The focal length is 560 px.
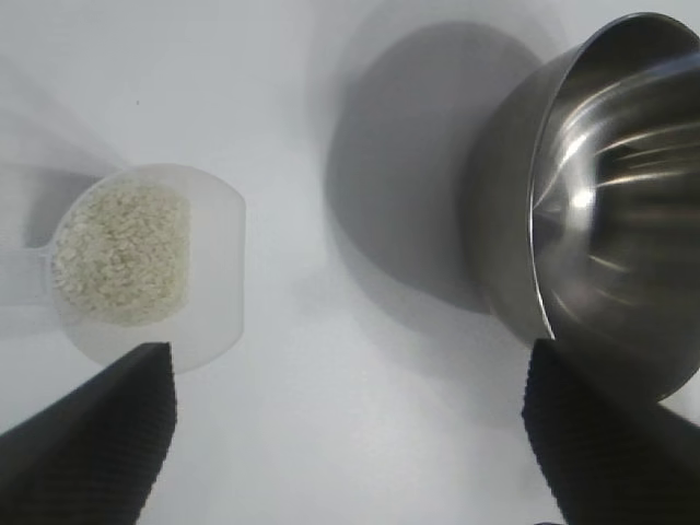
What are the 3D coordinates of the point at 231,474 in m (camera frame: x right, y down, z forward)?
(-0.066, 0.119, 0.298)

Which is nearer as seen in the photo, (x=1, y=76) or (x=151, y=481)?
(x=151, y=481)

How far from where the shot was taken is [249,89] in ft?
0.948

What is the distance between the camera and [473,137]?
36.1 centimetres

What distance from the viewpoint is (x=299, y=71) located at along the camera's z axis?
302mm

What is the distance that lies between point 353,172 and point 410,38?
3.52 inches

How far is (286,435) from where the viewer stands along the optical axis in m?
0.314

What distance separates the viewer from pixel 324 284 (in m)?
0.316

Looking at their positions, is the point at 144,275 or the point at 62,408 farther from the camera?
the point at 144,275

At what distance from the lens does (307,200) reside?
31.0cm

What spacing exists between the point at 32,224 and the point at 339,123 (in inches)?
6.28

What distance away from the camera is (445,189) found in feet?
1.167

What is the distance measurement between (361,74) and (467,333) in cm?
17.6

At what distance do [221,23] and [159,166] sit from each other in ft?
0.258

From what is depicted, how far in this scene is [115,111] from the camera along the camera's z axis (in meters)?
0.256

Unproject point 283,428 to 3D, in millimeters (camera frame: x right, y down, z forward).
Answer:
(-40, 100, 313)

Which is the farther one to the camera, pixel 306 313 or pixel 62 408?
pixel 306 313

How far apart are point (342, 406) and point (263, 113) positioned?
0.172m

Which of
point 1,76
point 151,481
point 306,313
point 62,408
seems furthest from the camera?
point 306,313

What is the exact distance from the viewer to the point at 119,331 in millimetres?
265

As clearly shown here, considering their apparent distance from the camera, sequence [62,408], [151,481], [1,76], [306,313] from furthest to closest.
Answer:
[306,313]
[1,76]
[151,481]
[62,408]

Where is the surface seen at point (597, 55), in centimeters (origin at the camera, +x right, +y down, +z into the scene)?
(13.2, -10.6, 31.1)

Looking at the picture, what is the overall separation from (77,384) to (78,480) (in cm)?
19.5
